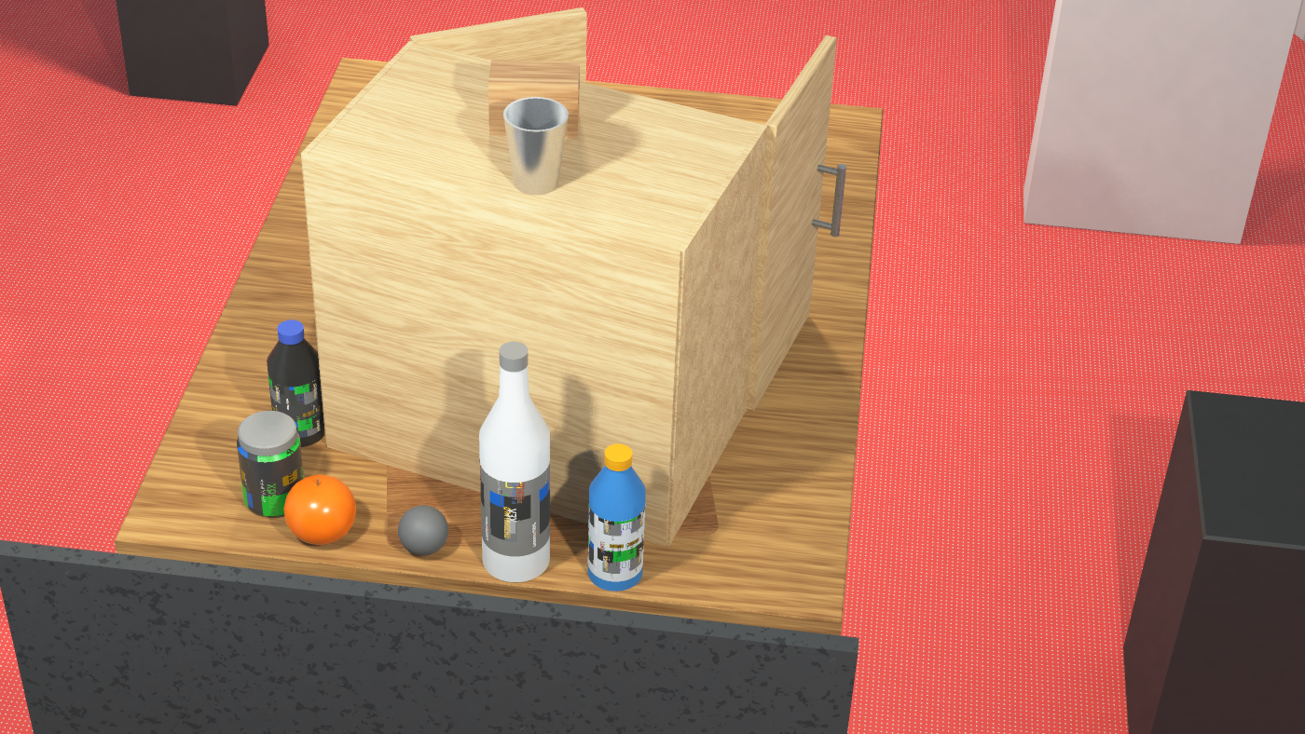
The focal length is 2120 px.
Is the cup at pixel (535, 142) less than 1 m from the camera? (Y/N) N
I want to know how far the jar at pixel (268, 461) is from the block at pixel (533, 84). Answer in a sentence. My estimate is 0.52 m.
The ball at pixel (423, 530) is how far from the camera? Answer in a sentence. The camera is 2.36 m from the ball at pixel (423, 530).
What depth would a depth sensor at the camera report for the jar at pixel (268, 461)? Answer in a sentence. It's about 2.38 m away.
